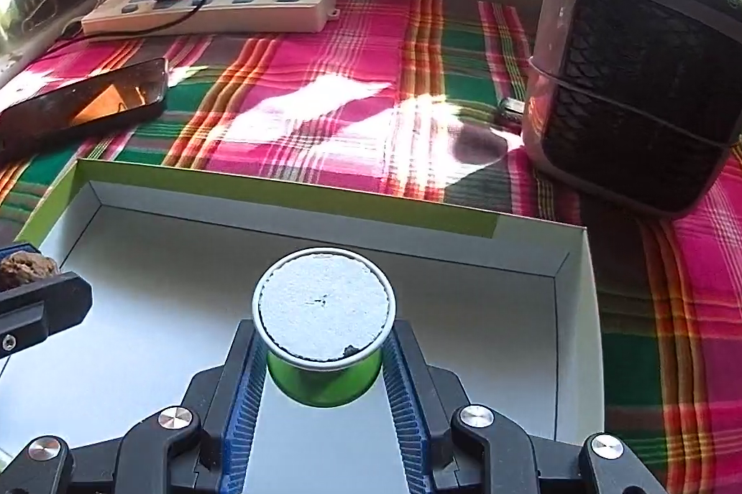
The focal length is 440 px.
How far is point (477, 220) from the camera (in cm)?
16.7
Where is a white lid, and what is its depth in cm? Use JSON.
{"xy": [323, 316], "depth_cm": 10.1}
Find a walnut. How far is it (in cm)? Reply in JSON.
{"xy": [26, 267], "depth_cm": 12.9}
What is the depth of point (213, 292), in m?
0.187
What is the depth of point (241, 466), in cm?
7.6
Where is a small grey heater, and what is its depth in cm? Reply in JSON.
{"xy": [647, 72], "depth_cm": 14.6}
